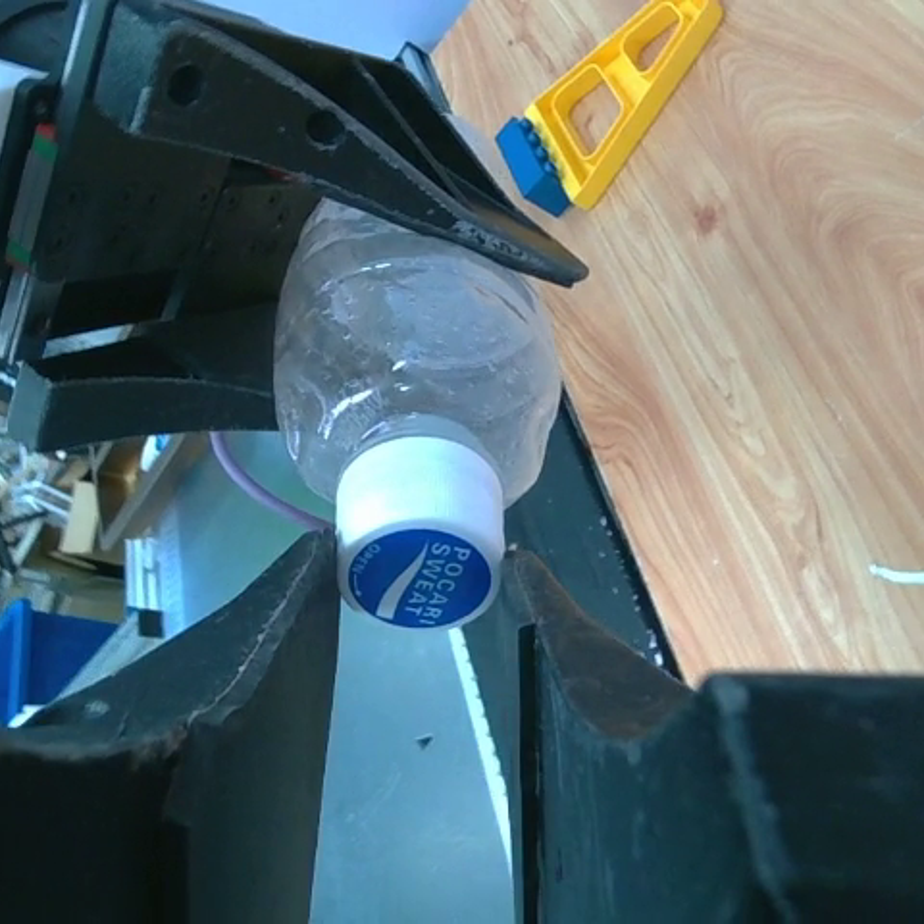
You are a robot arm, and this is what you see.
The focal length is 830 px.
- What is the camera-relative position of the bottle, in inches, with the axes x right, y up, z backward?
= (-0.3, 1.1, -6.8)
